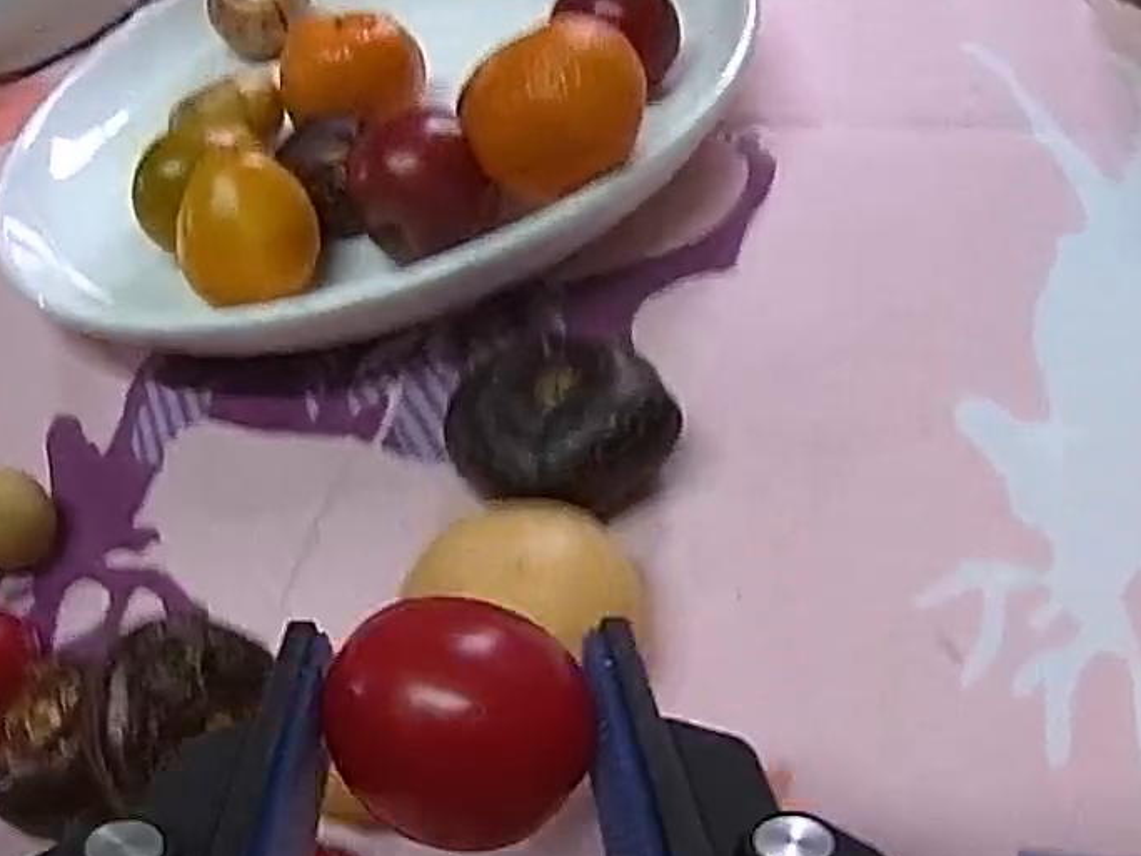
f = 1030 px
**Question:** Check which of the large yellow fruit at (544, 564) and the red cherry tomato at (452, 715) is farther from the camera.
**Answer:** My answer is the large yellow fruit.

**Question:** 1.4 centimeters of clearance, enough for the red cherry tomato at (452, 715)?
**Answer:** No

